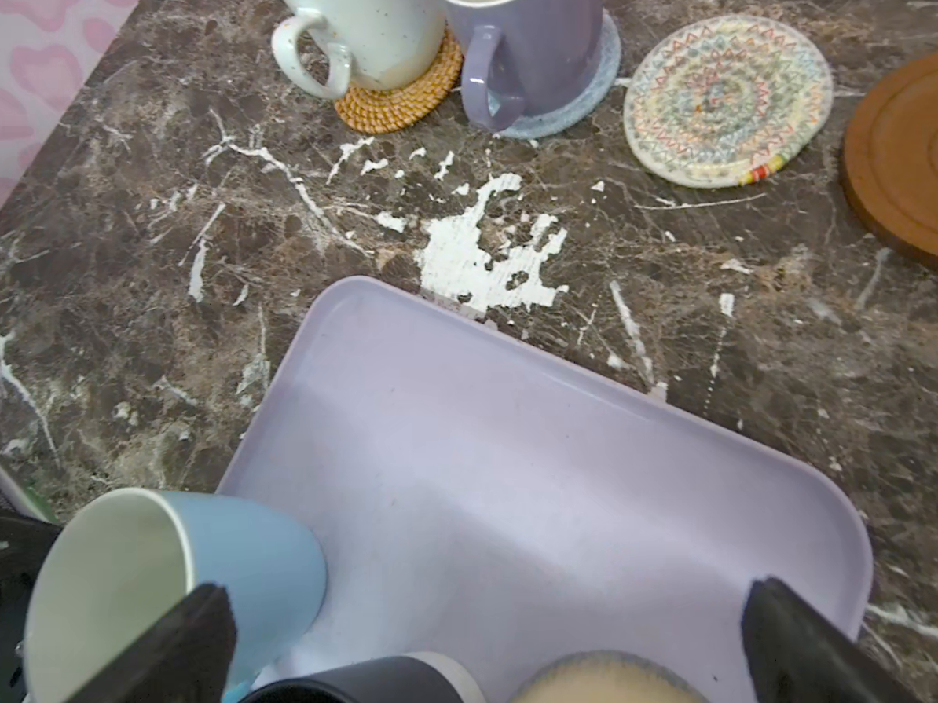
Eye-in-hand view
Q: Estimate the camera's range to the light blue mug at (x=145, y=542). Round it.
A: ~10 inches
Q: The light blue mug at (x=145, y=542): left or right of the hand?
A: left
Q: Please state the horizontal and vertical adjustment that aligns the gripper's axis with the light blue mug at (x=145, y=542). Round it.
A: left: 6 inches, down: 4 inches
